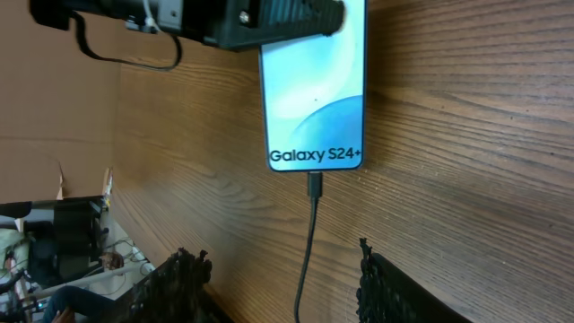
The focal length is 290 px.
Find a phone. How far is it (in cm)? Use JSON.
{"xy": [311, 66], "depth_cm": 20.7}
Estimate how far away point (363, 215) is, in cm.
29.3
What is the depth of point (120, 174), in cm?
74.5
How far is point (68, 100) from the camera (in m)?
0.681
